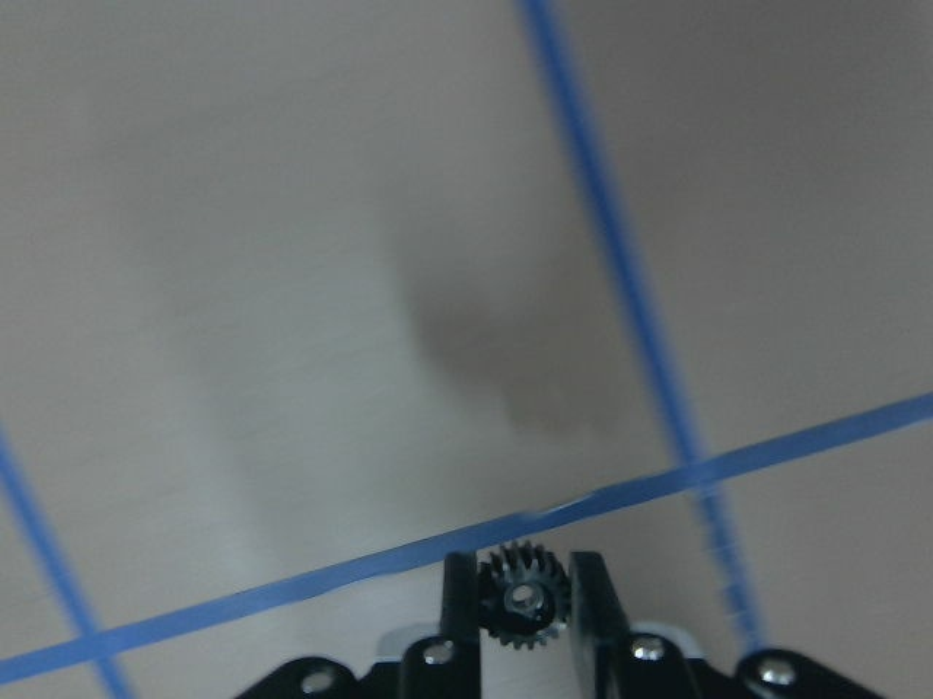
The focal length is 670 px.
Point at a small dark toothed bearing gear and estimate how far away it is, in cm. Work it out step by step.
Position in the image: (522, 578)
Edges: (524, 543), (524, 645)
Size in the image = 645 - 543 = 102 px
True size ~ 2.1 cm
Distance = focal length * true size / size in the image = 670 * 2.1 / 102 = 13.8 cm
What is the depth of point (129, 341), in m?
0.23
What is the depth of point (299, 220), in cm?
21.8
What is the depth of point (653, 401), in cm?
22.9
